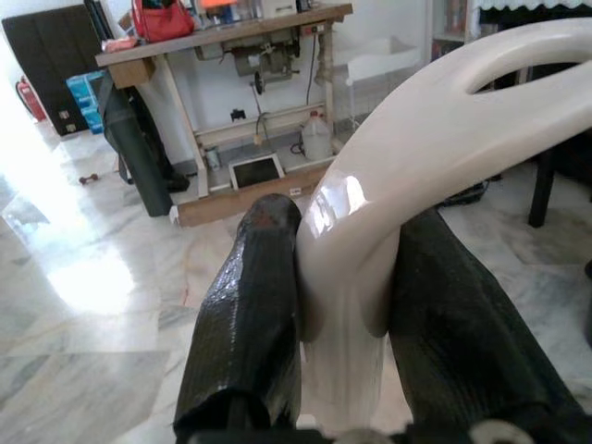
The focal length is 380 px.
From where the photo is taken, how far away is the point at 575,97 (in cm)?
8.7

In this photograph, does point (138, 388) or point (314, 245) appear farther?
point (138, 388)

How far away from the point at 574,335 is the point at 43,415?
1.331m

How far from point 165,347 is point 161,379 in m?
0.107

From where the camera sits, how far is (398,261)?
71 millimetres

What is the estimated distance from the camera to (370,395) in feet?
0.336

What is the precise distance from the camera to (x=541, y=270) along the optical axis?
3.544ft

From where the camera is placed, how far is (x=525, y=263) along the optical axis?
3.662ft

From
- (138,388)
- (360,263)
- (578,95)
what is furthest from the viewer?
(138,388)

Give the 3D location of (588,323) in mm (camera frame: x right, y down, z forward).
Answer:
(686, 254, 874)

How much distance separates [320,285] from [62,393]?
1.222 m

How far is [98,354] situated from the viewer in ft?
3.603

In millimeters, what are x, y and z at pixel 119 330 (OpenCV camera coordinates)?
(-551, 362, 1167)

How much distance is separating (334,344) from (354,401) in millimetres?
28

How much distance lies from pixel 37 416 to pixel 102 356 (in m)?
0.191

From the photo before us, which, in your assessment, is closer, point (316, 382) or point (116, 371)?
point (316, 382)

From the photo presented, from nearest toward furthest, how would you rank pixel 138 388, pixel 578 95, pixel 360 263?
pixel 360 263
pixel 578 95
pixel 138 388

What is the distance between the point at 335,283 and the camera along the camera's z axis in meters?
0.068

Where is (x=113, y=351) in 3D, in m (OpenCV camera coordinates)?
(-0.536, 0.403, 1.095)

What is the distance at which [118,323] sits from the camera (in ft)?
3.922

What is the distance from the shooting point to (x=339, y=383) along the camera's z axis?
0.089 m

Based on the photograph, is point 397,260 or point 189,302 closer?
point 397,260
